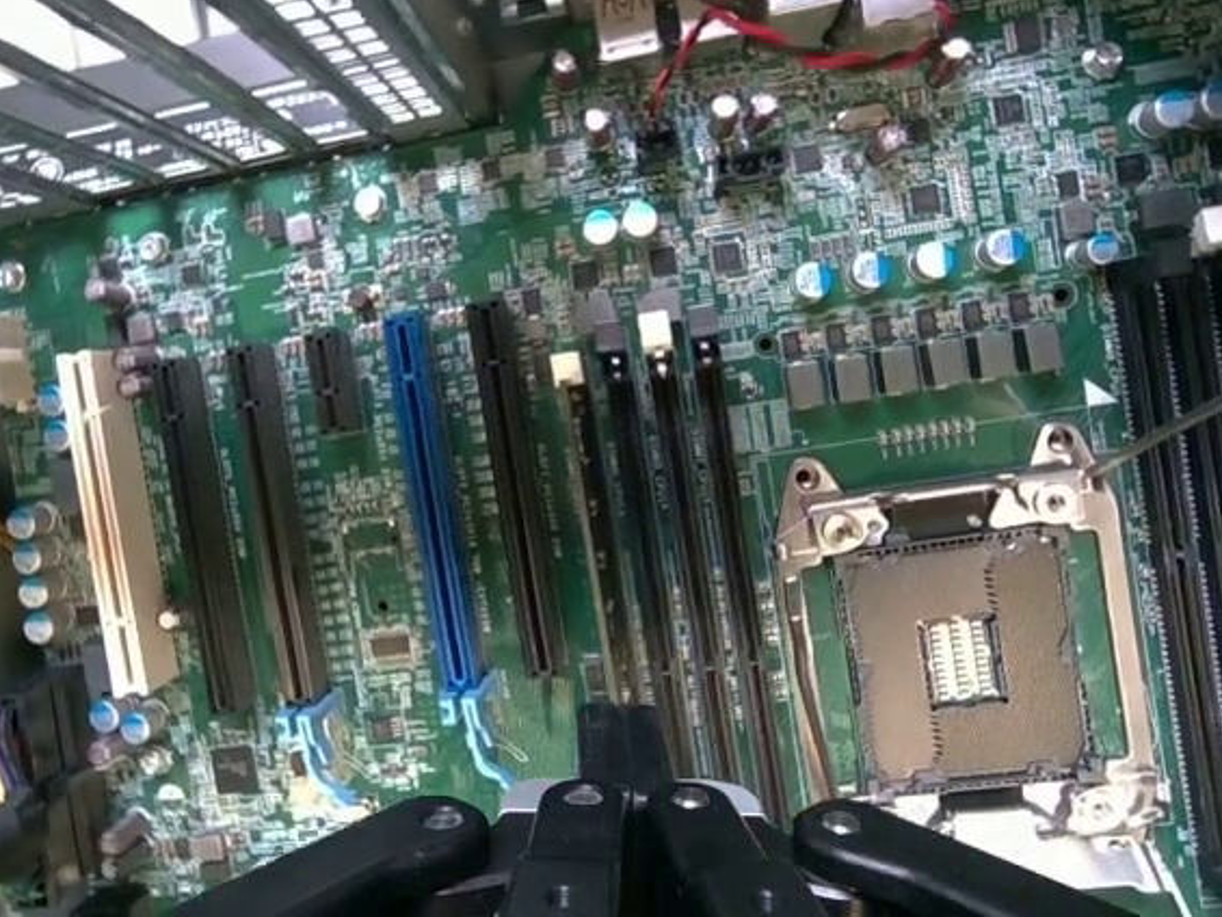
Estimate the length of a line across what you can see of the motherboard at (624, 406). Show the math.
Actual span: about 27.4 cm
Endpoints: (40, 406), (1188, 406)
Span in pixels = 1188 - 40 = 1148 px
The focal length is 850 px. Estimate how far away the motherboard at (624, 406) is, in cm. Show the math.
Depth = focal length * actual span / span in pixels = 850 * 27.4 / 1148 = 20.3 cm
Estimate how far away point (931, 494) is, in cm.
19.2
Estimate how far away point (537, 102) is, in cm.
20.6
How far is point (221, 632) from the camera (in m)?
0.211
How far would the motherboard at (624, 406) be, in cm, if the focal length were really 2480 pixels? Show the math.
Depth = focal length * actual span / span in pixels = 2480 * 27.4 / 1148 = 59.2 cm
